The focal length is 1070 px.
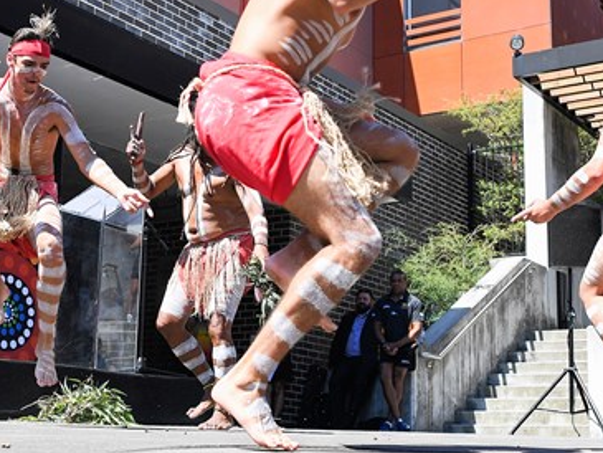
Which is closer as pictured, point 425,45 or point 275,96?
point 275,96

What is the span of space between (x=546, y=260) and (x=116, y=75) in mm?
7406

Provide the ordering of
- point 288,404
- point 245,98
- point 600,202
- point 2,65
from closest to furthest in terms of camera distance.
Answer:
point 245,98 → point 2,65 → point 288,404 → point 600,202

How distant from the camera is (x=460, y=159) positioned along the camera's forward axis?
19785 mm

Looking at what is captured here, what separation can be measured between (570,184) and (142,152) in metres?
2.46

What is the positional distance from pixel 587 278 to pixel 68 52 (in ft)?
18.5

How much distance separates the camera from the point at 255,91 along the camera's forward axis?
357cm

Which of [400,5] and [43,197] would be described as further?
[400,5]

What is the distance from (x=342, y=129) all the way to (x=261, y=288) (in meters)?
9.14

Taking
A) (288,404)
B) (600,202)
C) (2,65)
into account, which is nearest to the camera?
(2,65)

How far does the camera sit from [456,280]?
642 inches

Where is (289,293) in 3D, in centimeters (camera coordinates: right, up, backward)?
(-4, -22, -350)

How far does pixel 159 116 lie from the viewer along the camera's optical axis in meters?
12.3

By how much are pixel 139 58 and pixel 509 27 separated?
10376mm

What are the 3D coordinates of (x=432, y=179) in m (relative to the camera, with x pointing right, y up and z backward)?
(2.19, 0.80, -18.48)

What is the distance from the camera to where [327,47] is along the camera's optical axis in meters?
3.94

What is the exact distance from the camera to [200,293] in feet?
22.9

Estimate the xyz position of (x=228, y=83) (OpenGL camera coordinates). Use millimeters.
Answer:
(-248, 488, -3636)

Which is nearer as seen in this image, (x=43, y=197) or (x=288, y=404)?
(x=43, y=197)

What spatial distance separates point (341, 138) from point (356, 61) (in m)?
16.6

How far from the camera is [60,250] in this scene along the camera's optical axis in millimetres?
6341

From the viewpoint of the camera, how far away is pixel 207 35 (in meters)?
12.8

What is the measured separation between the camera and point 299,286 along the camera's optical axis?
3.48 meters
